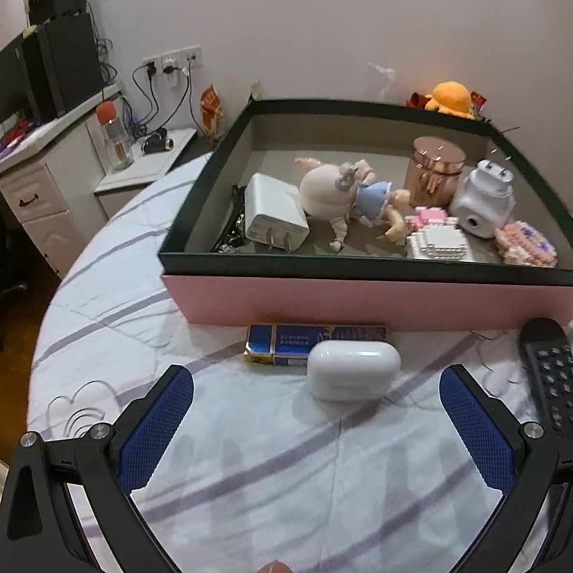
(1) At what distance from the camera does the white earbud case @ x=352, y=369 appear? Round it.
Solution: 0.13 m.
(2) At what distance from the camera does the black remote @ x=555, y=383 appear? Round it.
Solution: 0.13 m.
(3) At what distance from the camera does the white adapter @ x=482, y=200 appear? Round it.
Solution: 0.20 m.
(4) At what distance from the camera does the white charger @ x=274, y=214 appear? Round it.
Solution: 0.19 m.
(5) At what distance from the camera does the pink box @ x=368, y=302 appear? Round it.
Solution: 0.15 m.
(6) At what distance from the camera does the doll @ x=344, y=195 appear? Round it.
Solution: 0.19 m.
